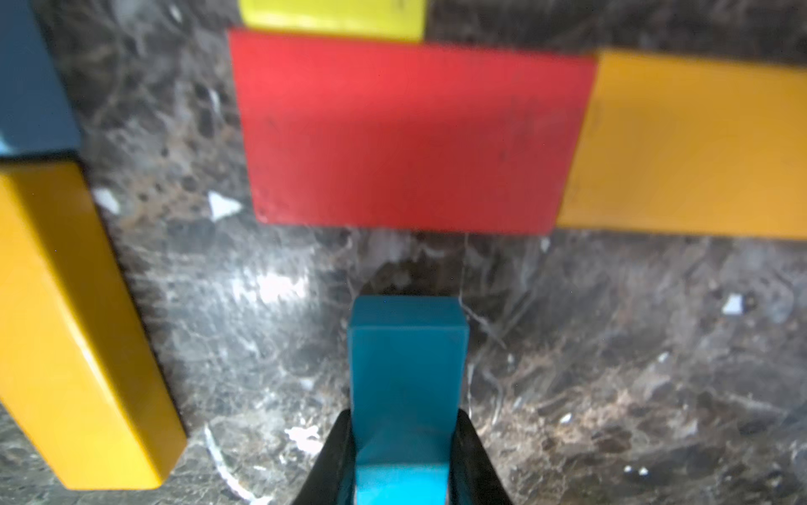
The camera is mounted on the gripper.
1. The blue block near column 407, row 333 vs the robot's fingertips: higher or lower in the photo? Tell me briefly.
The blue block near column 407, row 333 is higher in the photo.
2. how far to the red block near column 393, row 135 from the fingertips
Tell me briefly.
I estimate 8 centimeters.
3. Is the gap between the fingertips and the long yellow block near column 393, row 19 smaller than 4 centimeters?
Nope
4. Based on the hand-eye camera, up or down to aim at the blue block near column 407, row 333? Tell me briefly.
Move up in the image.
